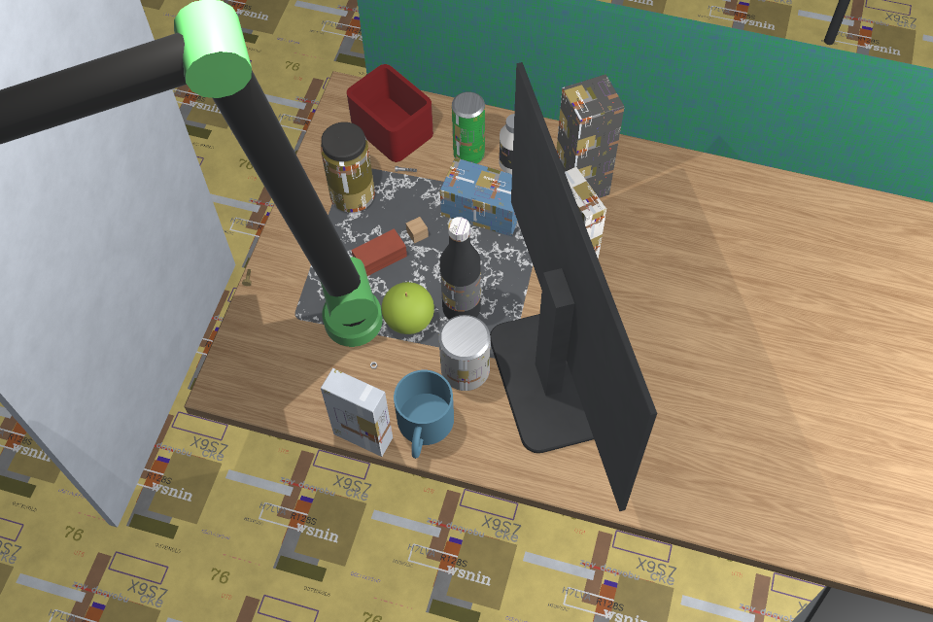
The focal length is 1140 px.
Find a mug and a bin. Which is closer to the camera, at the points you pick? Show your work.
Mug: at (424, 406), depth ≈ 170.8 cm
Bin: at (393, 109), depth ≈ 198.2 cm
Comparison: 170.8 < 198.2
Answer: mug
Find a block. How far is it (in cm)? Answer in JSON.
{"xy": [417, 229], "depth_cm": 183.3}
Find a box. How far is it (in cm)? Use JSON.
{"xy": [358, 412], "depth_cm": 156.1}
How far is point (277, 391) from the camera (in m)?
1.727
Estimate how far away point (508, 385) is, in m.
1.716
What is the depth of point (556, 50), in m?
2.066
